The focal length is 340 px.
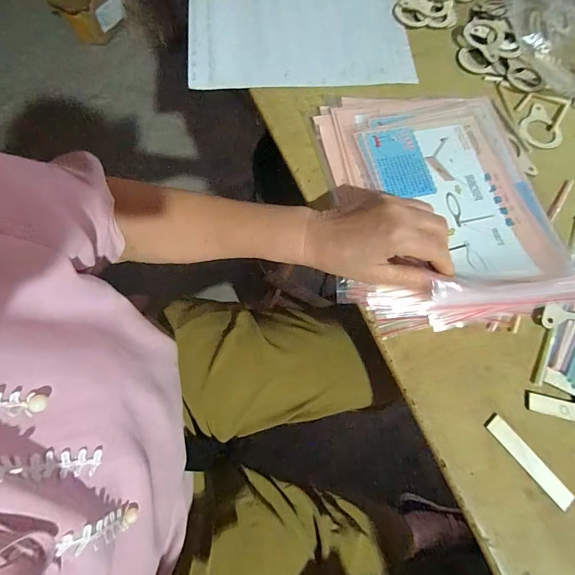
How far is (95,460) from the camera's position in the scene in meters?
0.252

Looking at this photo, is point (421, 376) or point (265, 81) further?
point (265, 81)

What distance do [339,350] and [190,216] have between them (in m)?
0.211

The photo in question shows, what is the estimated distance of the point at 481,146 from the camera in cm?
38.0

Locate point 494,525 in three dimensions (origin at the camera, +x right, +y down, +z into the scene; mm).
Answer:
(164, 186, 287)

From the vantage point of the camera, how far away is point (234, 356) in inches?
16.00

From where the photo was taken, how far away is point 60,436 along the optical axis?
0.234 meters

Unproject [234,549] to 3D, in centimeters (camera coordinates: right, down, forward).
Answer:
(-6.5, 31.8, 45.1)

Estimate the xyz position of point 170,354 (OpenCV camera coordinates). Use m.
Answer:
(-0.124, 0.069, 0.374)

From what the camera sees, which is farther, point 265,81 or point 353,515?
point 353,515

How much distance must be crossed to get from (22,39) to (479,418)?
187.7cm

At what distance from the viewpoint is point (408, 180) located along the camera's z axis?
0.366m

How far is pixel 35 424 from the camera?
221 mm

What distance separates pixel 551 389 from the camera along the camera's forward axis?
31.3 centimetres

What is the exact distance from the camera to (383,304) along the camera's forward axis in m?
0.327

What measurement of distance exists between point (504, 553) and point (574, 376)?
157 mm

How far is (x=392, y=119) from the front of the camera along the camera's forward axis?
1.261 feet

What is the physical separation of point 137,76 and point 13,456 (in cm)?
150.8

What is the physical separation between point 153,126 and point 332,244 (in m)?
1.237

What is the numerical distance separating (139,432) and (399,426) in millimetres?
893

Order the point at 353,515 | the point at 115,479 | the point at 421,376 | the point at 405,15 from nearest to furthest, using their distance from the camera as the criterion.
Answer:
the point at 115,479, the point at 421,376, the point at 405,15, the point at 353,515

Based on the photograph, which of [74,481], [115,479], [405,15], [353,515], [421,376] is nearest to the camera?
[74,481]

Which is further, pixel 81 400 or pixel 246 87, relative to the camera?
pixel 246 87
